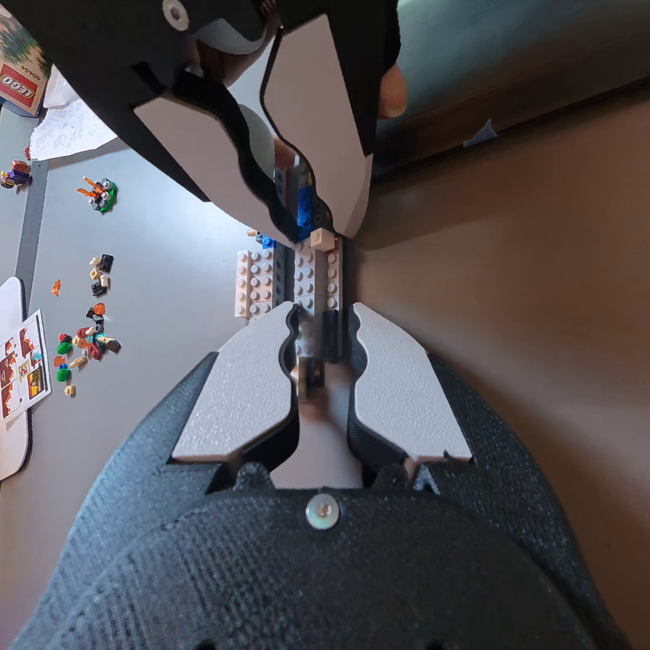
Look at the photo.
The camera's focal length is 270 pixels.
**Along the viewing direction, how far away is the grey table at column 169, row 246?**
around 22.5 cm

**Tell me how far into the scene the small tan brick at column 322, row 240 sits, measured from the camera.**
around 13.7 cm

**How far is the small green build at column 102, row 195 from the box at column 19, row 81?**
around 26.3 cm

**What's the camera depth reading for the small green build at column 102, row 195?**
around 26.3 cm

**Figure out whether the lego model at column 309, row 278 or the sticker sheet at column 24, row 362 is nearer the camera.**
the lego model

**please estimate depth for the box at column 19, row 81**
around 34.4 cm

